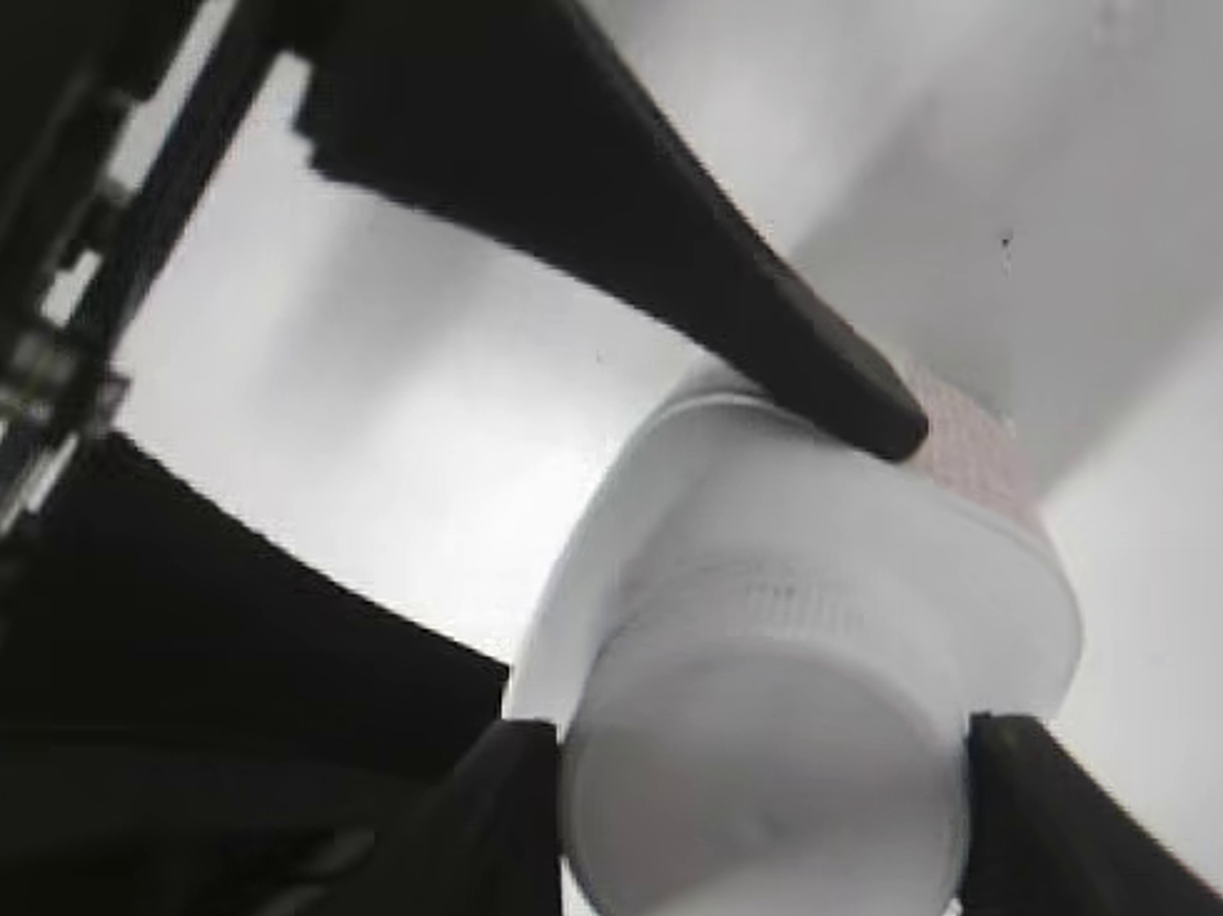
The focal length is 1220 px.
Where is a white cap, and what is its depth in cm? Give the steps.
Location: (755, 874)
Endpoints: (565, 777), (962, 777)
Span in pixels = 962 − 565 = 397 px
True span ≈ 3.6 cm
Distance = focal length × true span / span in pixels = 1220 × 3.6 / 397 = 11.1 cm
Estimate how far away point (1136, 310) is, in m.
0.21
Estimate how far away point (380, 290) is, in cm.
22.7
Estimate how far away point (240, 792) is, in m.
0.13
